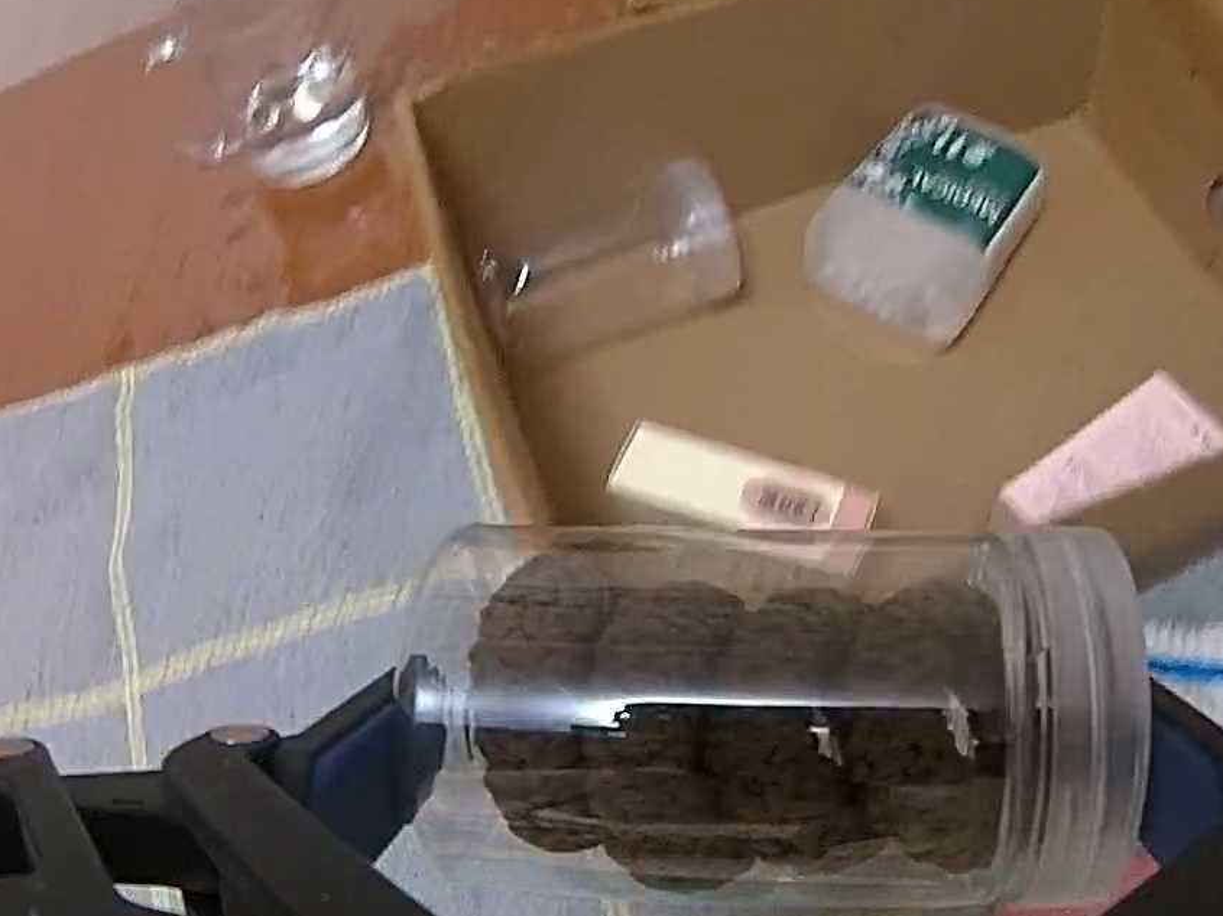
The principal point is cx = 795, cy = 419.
so where's the green-labelled packet relative to the camera? x, y, z please, in inches, axes x right, y down, z forward.
(2.3, -3.0, 14.9)
